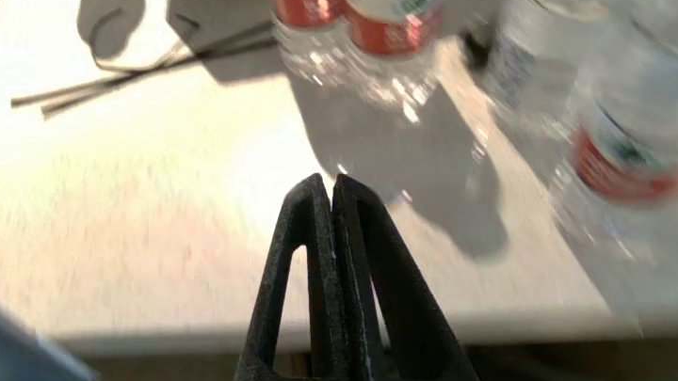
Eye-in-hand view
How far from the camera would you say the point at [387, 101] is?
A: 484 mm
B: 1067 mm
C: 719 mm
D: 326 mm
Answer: A
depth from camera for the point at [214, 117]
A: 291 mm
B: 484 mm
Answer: B
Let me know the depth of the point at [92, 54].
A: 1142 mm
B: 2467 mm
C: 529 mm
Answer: C
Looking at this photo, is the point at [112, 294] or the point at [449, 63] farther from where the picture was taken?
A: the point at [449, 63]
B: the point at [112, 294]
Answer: A
